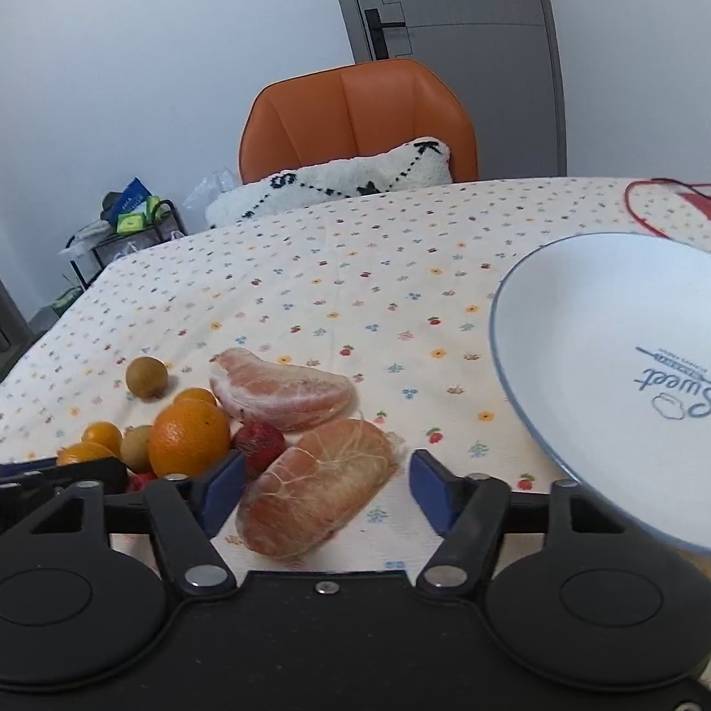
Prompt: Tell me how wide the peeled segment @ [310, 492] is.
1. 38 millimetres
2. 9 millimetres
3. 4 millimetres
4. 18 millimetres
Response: 1

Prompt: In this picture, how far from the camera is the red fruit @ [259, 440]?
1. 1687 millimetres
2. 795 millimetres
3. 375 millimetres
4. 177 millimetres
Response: 4

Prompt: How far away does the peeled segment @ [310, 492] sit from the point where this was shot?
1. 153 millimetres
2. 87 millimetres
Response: 1

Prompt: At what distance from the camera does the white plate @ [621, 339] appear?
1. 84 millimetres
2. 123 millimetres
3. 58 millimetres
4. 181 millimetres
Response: 4

